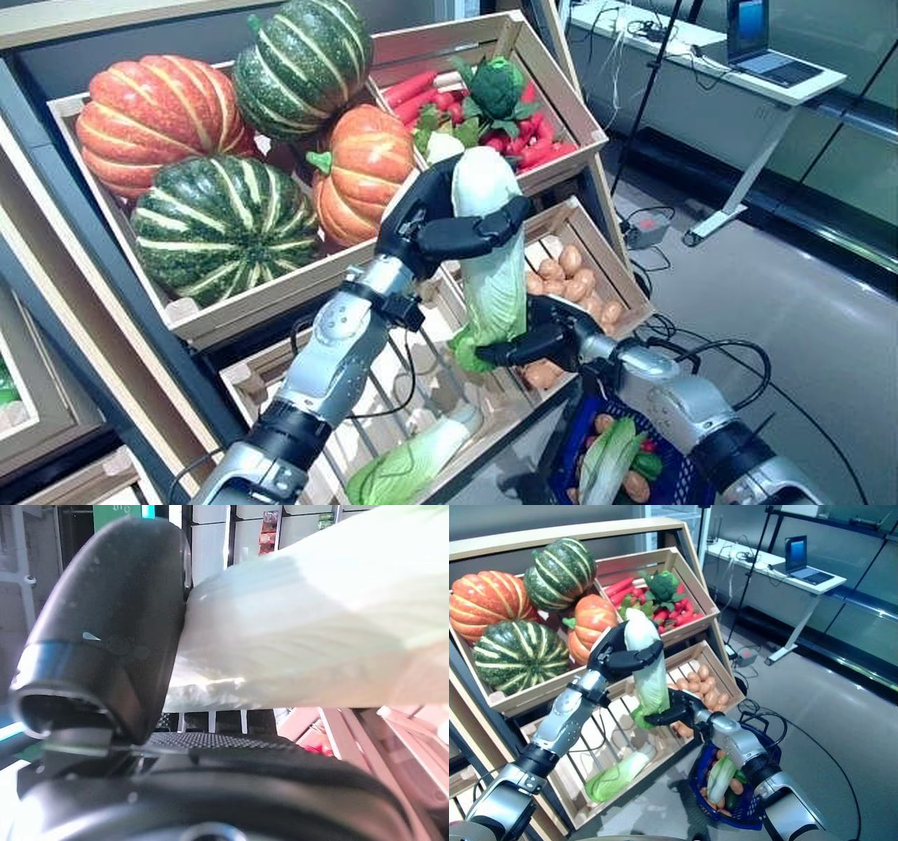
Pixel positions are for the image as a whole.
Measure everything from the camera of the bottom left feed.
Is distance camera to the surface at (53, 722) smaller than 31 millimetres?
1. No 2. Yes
1
